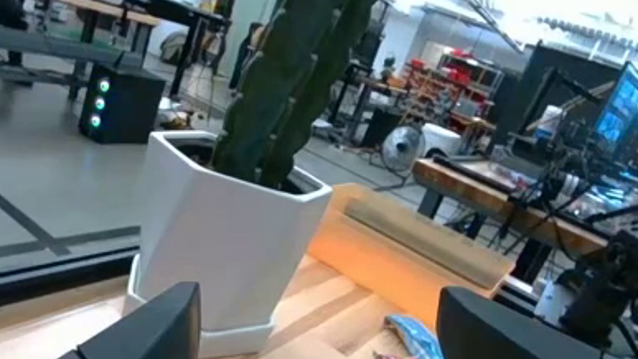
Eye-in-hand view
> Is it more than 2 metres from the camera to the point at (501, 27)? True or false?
True.
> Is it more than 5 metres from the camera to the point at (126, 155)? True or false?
False.
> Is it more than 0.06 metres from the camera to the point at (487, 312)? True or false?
True.
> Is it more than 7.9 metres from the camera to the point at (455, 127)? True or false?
False.
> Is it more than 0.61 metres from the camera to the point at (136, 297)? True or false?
False.
